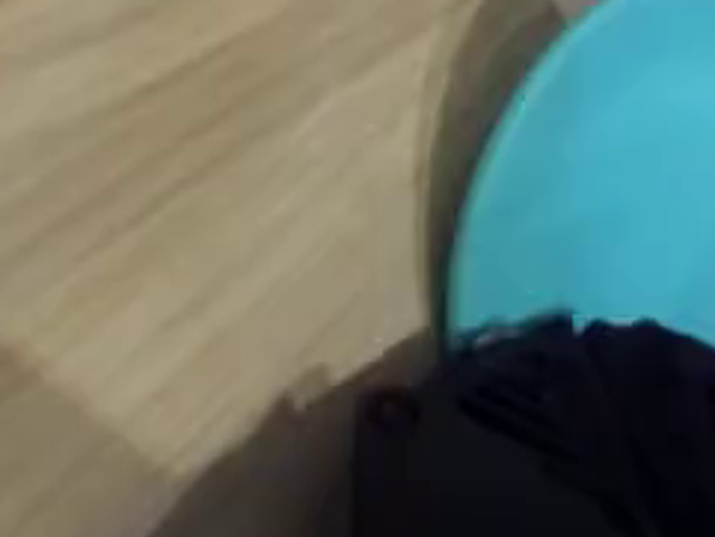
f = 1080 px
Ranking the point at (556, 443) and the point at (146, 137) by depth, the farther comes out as the point at (556, 443).
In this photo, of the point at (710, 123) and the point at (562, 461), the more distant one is the point at (710, 123).
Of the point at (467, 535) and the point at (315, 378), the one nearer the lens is the point at (467, 535).
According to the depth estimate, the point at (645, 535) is 14.1 cm from the camera.
